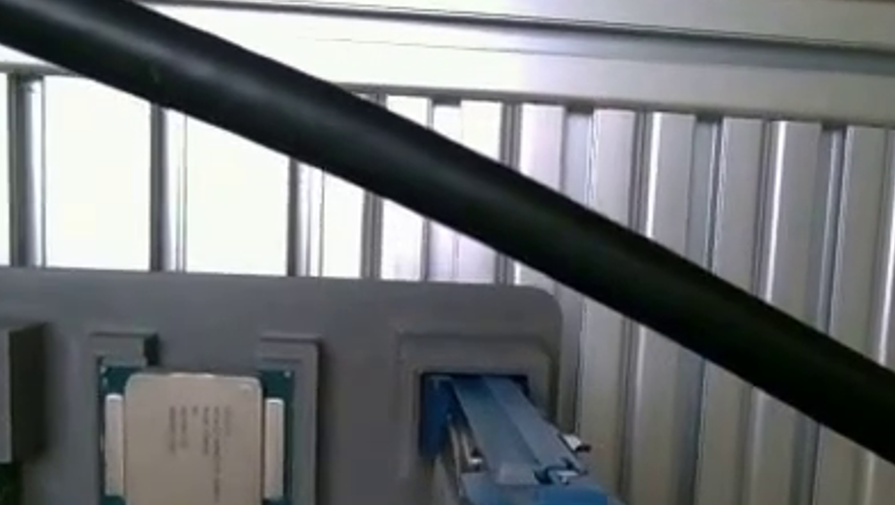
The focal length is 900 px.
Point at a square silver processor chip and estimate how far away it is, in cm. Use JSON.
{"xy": [190, 426], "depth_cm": 24.6}
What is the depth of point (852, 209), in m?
0.280
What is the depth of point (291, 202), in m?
0.262
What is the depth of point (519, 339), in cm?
25.3
